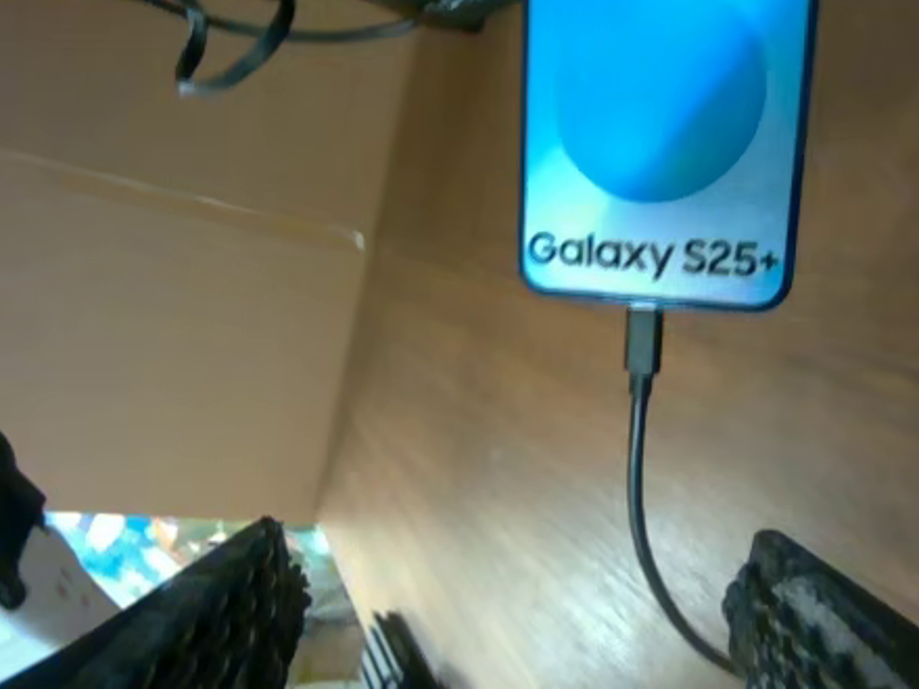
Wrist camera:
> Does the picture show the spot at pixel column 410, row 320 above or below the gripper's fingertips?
Above
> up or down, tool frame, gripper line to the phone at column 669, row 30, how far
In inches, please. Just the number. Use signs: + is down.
-2.6
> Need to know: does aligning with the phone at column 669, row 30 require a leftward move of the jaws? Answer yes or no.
No
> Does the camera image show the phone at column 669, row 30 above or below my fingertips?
Above
